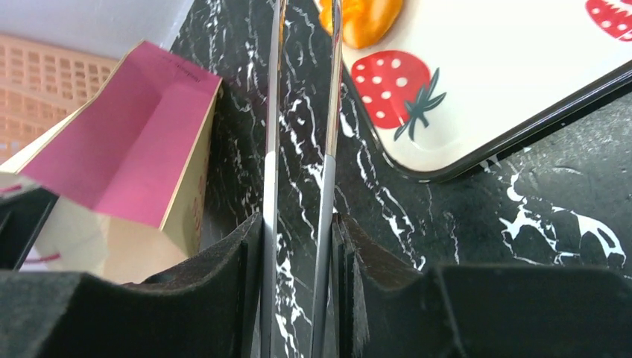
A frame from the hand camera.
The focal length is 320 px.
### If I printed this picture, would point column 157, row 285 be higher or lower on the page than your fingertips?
lower

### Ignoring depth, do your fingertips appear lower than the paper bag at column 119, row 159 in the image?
yes

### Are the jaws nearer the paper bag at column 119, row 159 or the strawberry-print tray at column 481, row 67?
the strawberry-print tray

